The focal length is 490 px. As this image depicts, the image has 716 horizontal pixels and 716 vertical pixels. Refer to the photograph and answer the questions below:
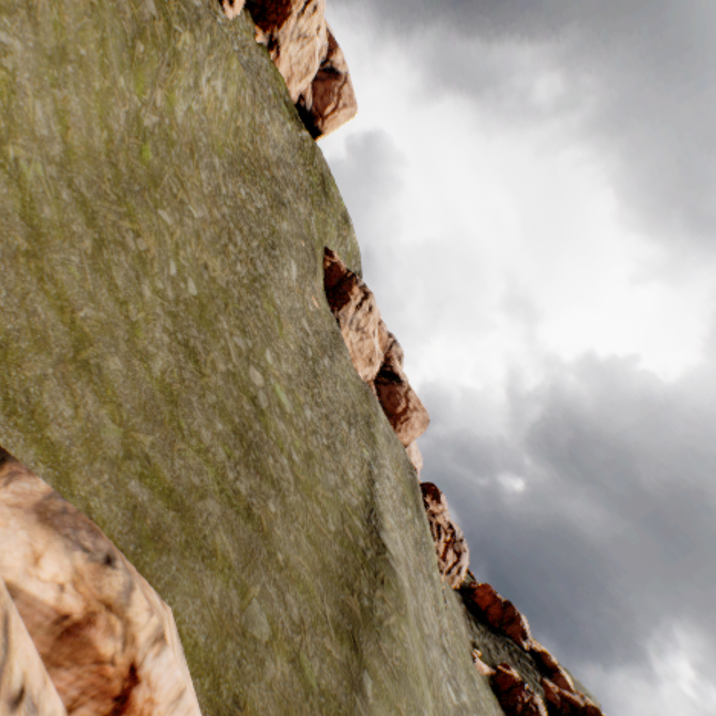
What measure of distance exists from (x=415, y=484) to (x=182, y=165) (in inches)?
1467

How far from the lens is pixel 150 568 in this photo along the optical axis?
38.6 ft

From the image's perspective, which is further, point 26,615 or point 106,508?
point 106,508

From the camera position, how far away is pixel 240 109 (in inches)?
1597

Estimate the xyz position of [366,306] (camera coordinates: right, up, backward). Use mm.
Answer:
(705, 6104, -58738)

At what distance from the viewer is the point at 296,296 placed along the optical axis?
4019 cm

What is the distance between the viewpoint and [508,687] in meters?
47.0

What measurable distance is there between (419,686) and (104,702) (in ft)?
64.1

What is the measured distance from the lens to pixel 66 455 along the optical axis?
1099 cm

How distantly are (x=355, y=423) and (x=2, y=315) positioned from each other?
30.4 m

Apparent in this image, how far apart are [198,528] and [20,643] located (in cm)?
856

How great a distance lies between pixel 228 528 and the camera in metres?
16.0

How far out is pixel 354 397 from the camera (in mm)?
44462

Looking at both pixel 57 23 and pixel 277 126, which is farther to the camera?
pixel 277 126

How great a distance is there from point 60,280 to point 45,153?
4.46 metres

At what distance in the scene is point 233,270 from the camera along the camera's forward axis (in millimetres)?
28946

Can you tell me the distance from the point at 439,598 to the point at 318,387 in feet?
70.2

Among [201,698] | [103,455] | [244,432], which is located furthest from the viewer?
[244,432]

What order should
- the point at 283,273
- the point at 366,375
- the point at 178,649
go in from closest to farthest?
the point at 178,649 < the point at 283,273 < the point at 366,375

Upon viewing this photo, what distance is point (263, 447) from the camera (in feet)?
72.4

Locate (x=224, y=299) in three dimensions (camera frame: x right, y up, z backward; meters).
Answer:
(-7.35, 3.19, -26.02)

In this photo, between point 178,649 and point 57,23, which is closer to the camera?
point 178,649

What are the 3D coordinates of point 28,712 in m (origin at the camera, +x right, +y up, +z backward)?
(-4.08, -4.36, -5.65)
